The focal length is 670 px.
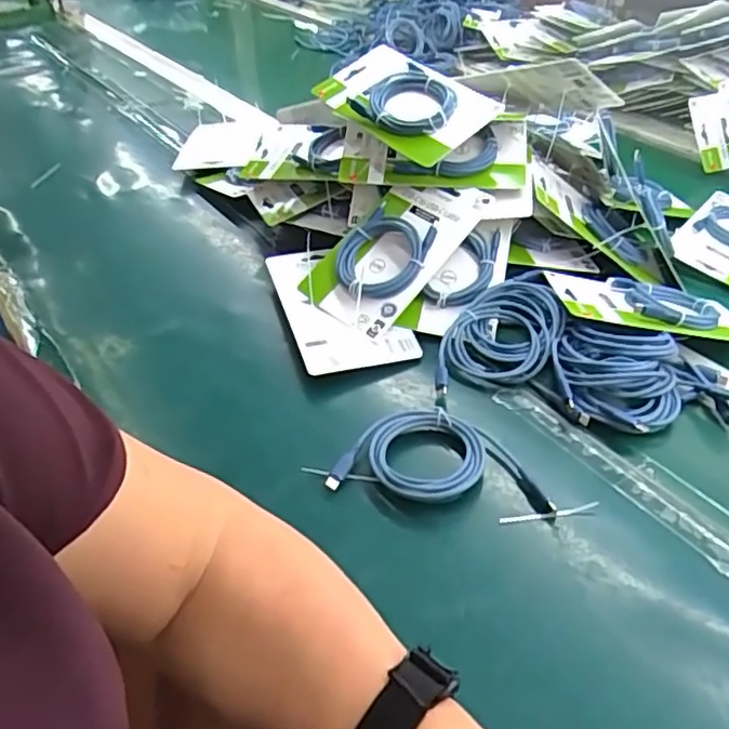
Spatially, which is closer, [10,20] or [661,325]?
[661,325]

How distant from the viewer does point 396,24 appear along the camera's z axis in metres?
1.242

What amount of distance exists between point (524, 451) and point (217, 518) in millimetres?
238

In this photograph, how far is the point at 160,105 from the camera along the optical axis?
1.084m

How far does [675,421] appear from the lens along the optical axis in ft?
1.663

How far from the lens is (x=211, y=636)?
34.0 cm

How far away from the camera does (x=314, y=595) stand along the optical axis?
0.335 meters

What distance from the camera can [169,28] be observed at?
1.747m

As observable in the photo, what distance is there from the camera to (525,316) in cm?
57.2

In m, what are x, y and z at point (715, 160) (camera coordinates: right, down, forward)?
(0.471, -0.273, 0.850)

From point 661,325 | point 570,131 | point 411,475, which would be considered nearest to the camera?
point 411,475

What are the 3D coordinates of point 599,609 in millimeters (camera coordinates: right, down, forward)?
(139, 143, 400)

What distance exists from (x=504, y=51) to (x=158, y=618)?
1.117 meters

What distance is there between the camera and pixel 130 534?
0.315 metres

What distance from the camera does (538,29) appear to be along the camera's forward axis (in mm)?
1072

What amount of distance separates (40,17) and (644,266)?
151.9 cm

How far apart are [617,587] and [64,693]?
31.0 centimetres

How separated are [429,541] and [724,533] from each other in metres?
0.191

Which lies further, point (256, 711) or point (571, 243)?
point (571, 243)

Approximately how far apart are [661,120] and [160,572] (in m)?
0.995

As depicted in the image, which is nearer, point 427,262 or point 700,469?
point 700,469

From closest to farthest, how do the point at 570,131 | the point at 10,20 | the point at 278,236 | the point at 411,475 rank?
the point at 411,475
the point at 278,236
the point at 570,131
the point at 10,20

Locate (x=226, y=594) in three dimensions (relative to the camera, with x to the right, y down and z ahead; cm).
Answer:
(-6.6, 11.0, 33.8)
